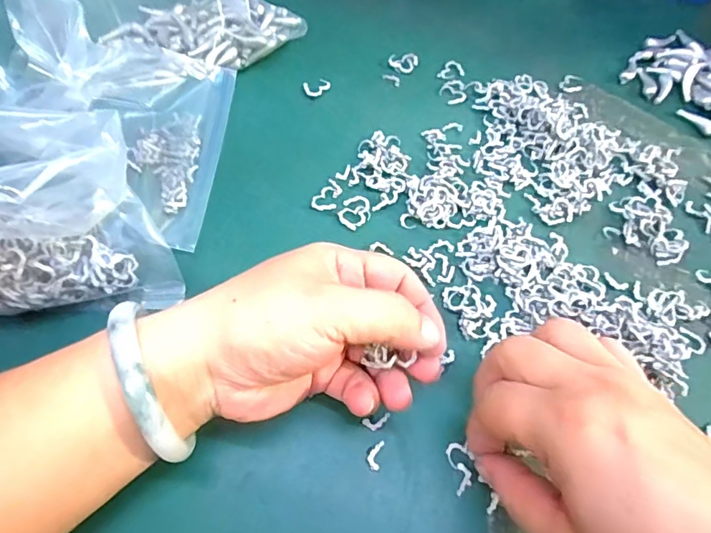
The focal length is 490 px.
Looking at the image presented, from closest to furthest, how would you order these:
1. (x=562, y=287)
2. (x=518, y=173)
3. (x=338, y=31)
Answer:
(x=562, y=287) → (x=518, y=173) → (x=338, y=31)

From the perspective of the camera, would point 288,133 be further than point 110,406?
Yes

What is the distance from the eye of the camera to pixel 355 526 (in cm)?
22.1

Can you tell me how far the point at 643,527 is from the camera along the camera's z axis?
15.8 centimetres

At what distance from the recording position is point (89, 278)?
0.248 metres

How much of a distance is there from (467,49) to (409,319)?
0.911 feet

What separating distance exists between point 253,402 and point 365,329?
0.179 feet

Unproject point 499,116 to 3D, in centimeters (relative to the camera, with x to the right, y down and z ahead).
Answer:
(9.8, -10.4, 34.8)

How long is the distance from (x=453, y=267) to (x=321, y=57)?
194mm

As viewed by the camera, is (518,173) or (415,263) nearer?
(415,263)

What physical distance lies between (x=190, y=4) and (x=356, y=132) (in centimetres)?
17.3

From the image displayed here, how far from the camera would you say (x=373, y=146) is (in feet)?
1.068

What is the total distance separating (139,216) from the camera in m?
0.252

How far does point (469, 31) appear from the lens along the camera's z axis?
1.310 feet

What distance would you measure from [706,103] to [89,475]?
44.0cm

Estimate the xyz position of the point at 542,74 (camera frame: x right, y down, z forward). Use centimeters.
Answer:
(13.8, -14.3, 37.7)

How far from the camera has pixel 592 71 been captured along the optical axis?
1.251ft

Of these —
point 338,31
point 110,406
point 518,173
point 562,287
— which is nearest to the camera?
point 110,406

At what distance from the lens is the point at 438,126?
1.130 ft

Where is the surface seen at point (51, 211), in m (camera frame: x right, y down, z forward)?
(-0.136, -0.025, 0.209)

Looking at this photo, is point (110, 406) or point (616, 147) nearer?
point (110, 406)

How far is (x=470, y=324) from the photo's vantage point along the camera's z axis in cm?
27.1

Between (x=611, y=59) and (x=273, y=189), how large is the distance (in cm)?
28.2
